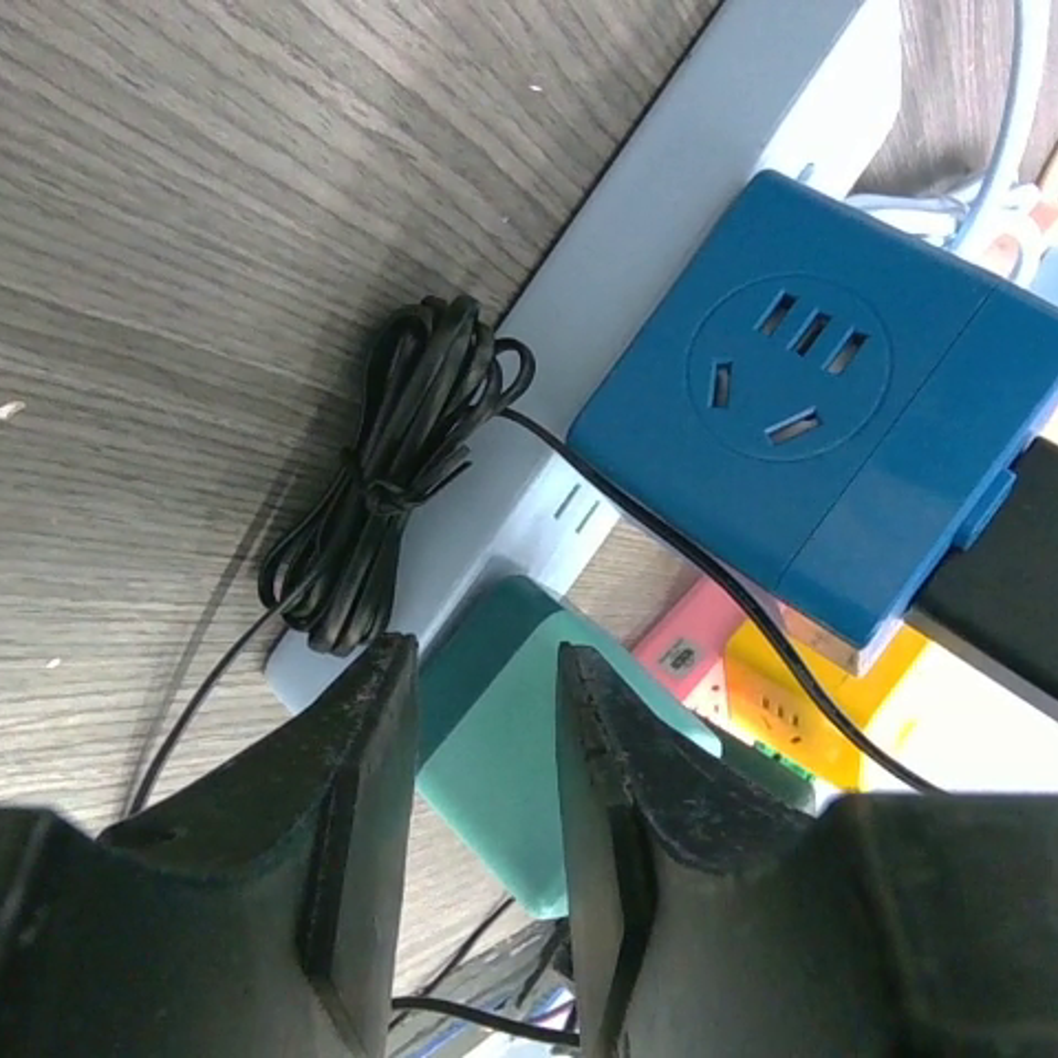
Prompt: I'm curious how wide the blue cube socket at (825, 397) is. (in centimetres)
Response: Around 6.2 cm

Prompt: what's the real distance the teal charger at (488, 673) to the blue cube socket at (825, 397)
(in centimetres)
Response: Around 7.3 cm

